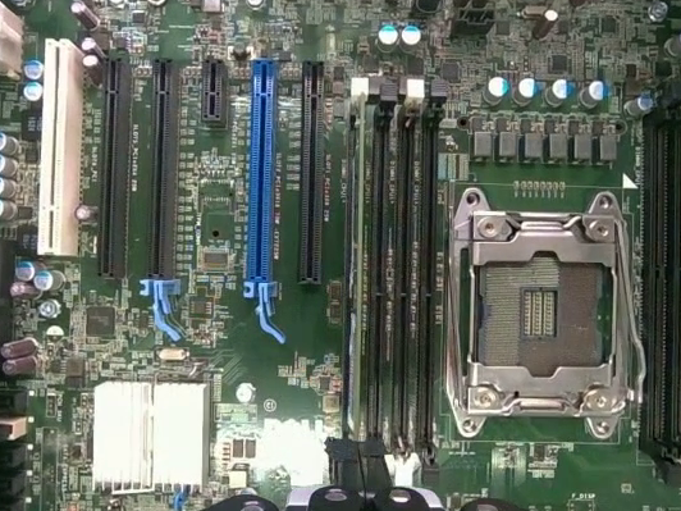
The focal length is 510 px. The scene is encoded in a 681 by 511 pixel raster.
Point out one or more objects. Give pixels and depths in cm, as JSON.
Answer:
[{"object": "finned silver heatsink", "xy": [152, 432], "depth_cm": 19.7}]

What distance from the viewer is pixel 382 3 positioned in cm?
21.8

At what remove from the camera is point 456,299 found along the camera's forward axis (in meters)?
0.210

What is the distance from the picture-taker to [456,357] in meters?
0.208

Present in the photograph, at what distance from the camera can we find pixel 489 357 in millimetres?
208

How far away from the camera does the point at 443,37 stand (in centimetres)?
21.7

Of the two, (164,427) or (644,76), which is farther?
(644,76)

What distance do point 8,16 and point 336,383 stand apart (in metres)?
0.202

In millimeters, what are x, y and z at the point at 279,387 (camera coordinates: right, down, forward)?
(-25, 55, 208)

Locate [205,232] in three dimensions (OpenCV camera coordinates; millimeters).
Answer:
(-57, -10, 211)

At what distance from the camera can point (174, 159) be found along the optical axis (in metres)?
0.211

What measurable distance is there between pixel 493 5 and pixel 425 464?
19.3cm

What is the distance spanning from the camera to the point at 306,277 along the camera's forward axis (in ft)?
0.680

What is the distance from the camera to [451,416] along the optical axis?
20.9 cm

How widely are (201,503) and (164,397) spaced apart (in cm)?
4.9

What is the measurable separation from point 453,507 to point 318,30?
0.210 m
